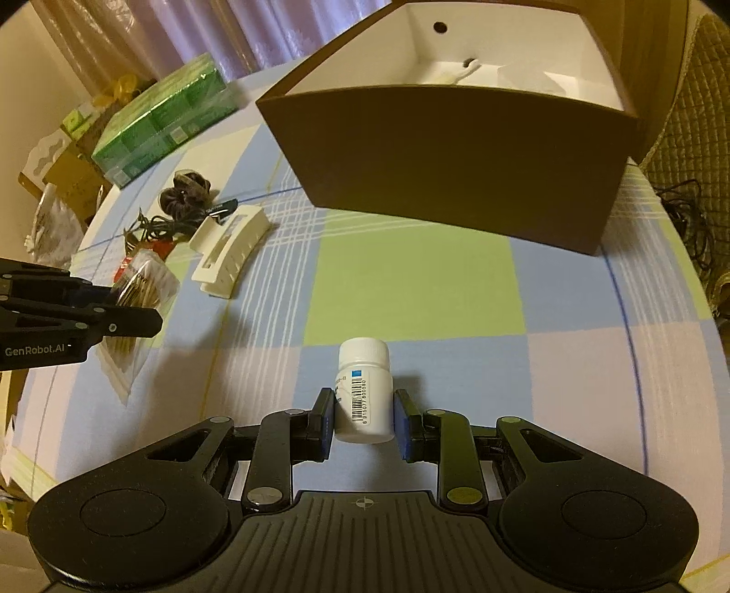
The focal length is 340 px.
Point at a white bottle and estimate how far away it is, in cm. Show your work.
Location: (365, 392)
Edge pixels: (363, 337), (364, 444)
Span in pixels = √((364 − 363)² + (444 − 337)²) = 107 px
Physical span ≈ 4.4 cm
Distance = focal length × physical span / span in pixels = 340 × 4.4 / 107 = 14.0 cm
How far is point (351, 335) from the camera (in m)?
0.228
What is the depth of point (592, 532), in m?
0.040
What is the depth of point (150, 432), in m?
0.230
